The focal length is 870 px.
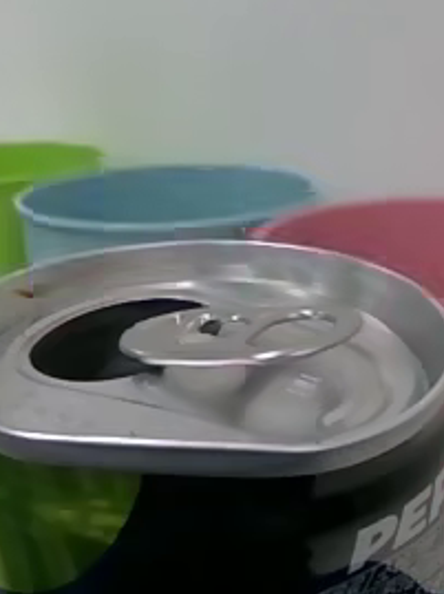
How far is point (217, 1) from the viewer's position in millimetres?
534

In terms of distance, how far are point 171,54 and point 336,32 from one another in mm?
128

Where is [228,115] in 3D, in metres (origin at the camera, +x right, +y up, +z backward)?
(0.004, 0.114, -0.551)

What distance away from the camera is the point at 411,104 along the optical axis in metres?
0.468

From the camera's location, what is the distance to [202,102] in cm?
56.2

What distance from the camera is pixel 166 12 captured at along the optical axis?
1.848 feet

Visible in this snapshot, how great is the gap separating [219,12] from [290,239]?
20.5 centimetres

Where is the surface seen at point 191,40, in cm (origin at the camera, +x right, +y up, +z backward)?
(-2.0, 16.3, -55.5)

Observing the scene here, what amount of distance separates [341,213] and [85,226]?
12.2 centimetres

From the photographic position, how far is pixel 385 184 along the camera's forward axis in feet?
1.608

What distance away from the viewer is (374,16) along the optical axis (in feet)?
1.536

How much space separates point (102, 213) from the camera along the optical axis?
1.733 ft

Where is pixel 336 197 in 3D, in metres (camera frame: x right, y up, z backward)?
(0.067, 0.058, -0.513)

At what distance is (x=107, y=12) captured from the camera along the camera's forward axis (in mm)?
598

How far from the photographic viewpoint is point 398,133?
0.477 meters
